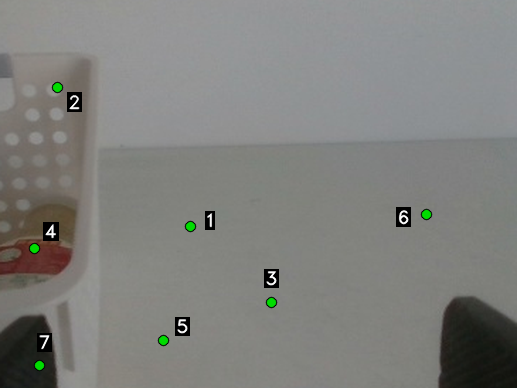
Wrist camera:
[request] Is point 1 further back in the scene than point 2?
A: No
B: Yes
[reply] B
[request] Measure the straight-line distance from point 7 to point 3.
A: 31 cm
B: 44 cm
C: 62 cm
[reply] A
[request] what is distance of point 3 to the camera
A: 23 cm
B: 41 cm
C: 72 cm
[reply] B
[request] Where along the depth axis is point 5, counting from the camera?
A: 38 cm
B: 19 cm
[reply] A
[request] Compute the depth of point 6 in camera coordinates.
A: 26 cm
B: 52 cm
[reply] B
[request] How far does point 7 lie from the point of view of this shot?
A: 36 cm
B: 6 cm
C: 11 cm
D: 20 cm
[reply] C
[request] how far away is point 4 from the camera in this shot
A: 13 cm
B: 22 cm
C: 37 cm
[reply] C
